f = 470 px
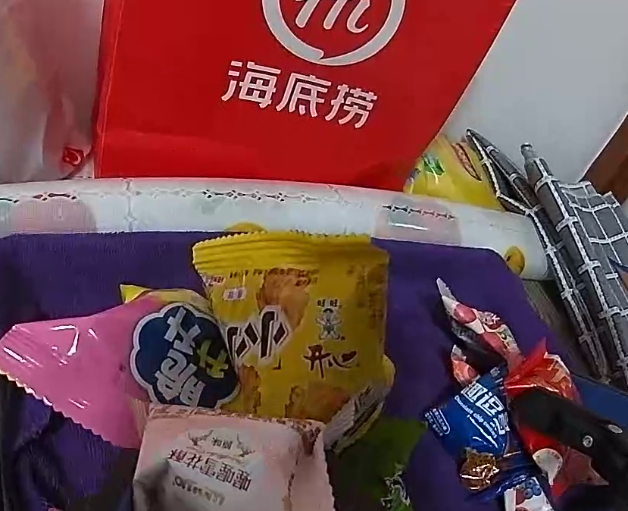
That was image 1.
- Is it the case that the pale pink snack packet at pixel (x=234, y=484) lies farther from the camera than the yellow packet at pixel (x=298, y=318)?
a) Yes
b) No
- b
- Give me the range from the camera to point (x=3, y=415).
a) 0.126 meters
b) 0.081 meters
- a
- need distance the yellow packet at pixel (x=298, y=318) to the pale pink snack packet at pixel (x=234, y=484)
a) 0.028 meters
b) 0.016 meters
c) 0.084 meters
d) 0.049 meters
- d
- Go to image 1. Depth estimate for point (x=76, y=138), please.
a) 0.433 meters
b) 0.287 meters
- b
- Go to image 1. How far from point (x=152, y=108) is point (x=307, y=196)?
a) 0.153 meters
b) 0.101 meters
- b
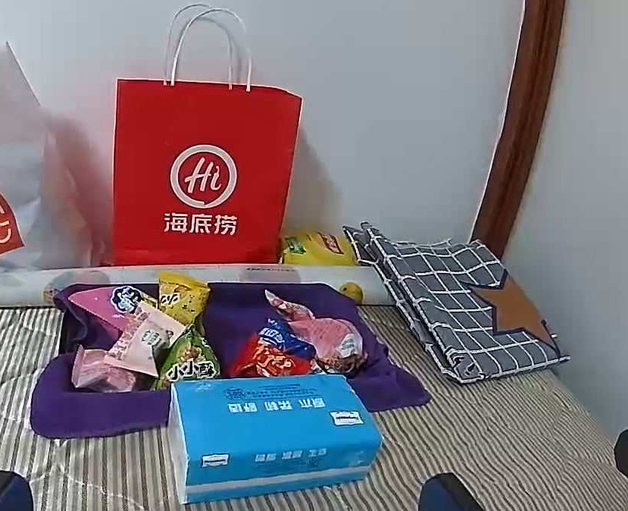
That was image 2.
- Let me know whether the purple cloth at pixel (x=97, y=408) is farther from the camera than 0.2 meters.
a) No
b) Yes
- b
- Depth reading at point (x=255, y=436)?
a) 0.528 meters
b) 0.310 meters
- b
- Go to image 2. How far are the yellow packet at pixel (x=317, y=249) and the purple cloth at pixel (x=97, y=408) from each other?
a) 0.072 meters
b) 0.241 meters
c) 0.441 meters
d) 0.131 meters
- c
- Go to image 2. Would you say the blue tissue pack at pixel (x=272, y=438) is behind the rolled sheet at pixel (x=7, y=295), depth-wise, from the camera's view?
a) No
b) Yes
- a
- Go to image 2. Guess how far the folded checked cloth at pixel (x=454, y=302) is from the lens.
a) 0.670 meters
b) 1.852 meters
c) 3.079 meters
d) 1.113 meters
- a
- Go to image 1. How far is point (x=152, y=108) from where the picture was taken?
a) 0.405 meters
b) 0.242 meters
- b
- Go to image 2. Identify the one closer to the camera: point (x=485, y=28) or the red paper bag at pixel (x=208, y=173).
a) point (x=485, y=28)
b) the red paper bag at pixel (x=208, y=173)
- b
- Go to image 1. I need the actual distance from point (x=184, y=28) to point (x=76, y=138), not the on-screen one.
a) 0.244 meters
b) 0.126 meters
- b
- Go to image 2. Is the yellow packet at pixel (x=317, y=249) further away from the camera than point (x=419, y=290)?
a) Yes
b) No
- a
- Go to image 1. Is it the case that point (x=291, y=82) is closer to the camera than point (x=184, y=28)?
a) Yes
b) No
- b
